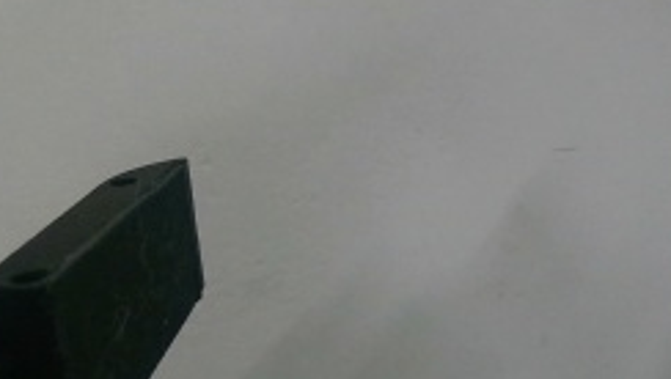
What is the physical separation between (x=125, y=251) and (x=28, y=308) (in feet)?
0.053

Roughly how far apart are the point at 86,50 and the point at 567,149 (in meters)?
0.141

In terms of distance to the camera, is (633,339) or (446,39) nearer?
(633,339)

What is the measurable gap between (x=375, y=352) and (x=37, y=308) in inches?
3.20

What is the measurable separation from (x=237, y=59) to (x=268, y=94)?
0.053ft

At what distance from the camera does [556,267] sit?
5.51 inches

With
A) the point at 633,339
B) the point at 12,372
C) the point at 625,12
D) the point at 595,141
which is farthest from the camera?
the point at 625,12

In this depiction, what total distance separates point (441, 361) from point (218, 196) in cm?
7.0

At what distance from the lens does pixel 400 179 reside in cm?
15.5

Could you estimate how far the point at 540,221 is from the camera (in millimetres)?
146

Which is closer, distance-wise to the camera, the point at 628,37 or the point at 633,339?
the point at 633,339

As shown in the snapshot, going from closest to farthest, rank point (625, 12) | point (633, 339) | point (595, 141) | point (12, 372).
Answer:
1. point (12, 372)
2. point (633, 339)
3. point (595, 141)
4. point (625, 12)

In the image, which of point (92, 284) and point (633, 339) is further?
point (633, 339)

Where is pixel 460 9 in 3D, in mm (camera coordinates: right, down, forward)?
(39, -55, 182)

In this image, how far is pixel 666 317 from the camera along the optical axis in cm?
13.1

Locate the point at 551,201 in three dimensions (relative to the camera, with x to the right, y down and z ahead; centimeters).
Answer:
(5.6, 0.3, 14.9)

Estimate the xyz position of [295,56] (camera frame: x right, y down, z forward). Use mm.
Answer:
(-11, -39, 178)

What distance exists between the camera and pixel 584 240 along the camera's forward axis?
0.468ft

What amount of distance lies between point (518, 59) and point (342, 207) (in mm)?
69

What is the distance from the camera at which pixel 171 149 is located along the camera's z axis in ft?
0.545

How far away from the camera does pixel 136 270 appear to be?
0.086 meters

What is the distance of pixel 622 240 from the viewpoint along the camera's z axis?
0.464 ft

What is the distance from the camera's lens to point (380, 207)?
15.2 centimetres
